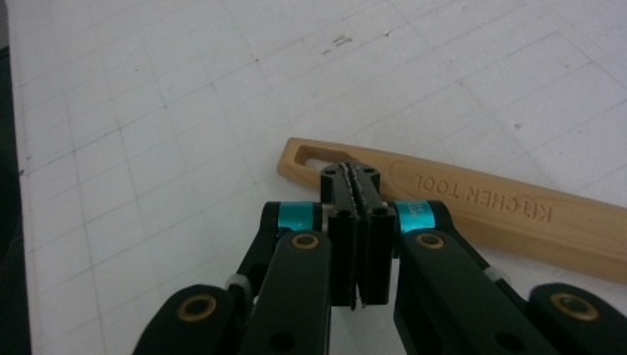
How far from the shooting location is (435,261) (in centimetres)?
6.1

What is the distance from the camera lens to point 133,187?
0.136m

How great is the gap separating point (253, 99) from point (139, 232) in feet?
0.237

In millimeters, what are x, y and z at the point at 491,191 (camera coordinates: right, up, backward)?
(57, -5, -102)

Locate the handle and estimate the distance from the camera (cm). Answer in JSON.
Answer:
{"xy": [503, 215], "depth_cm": 9.8}

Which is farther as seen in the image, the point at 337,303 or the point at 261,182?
the point at 261,182

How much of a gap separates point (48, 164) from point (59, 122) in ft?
0.077

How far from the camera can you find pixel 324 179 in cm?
9.5

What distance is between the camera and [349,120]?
0.131 meters

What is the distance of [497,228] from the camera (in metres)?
0.099

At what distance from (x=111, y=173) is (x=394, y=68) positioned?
0.131m

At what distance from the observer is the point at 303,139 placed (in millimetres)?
125

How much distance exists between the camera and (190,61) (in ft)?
0.520

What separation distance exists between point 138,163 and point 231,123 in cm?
4.5

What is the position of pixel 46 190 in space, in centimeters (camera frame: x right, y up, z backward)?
(-11.9, -0.6, -14.3)

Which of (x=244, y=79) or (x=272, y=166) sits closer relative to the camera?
(x=272, y=166)

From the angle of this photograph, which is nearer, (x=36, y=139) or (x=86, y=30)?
(x=36, y=139)

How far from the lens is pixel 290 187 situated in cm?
12.4
